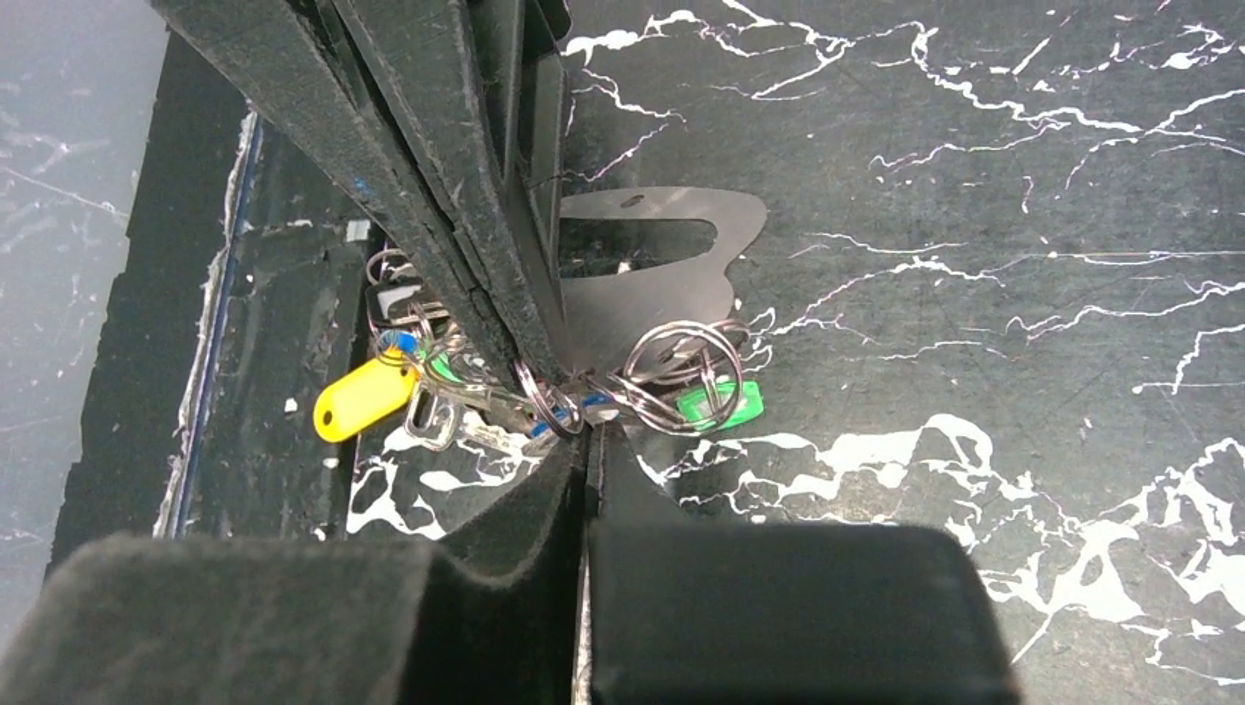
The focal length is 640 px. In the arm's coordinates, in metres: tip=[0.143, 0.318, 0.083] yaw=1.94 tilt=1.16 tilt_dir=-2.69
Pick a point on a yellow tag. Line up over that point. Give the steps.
Yellow tag: pixel (373, 389)
Where the gripper would land: (590, 434)
Offset right in the image ~ -0.097 m
Offset up in the image ~ 0.030 m
Image right, in the arm's axes = (cos(yaw), sin(yaw)) = (cos(1.94), sin(1.94)) = (-0.361, 0.933)
Image up, in the arm's axes = (-sin(yaw), cos(yaw)) = (-0.933, -0.361)
Move = offset right * image right + offset up * image up = -0.097 * (-0.361, 0.933) + 0.030 * (-0.933, -0.361) = (0.007, -0.101) m
Target = tip + move = (0.143, 0.318) + (0.007, -0.101) = (0.150, 0.217) m
Distance to move = sqrt(0.007**2 + (-0.101)**2) = 0.101 m
Lined up before moving (within 0.02 m)? 0.101 >= 0.02, so no
